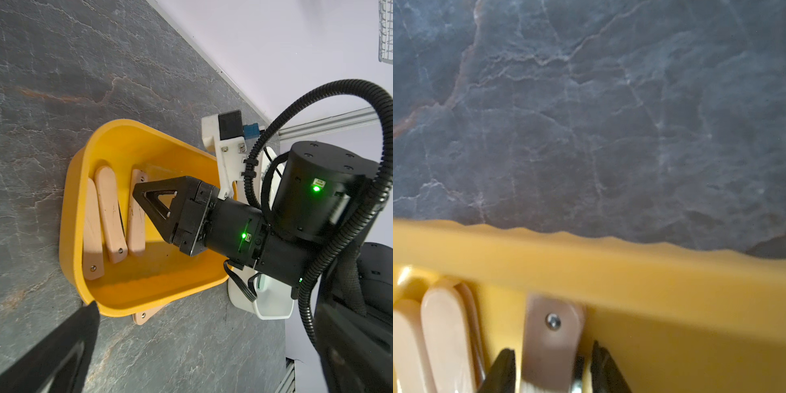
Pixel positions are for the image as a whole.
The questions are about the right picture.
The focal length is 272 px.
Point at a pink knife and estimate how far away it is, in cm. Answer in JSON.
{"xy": [547, 377], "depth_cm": 8.7}
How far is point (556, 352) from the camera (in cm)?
8.6
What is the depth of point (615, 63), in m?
0.088
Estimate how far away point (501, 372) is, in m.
0.082
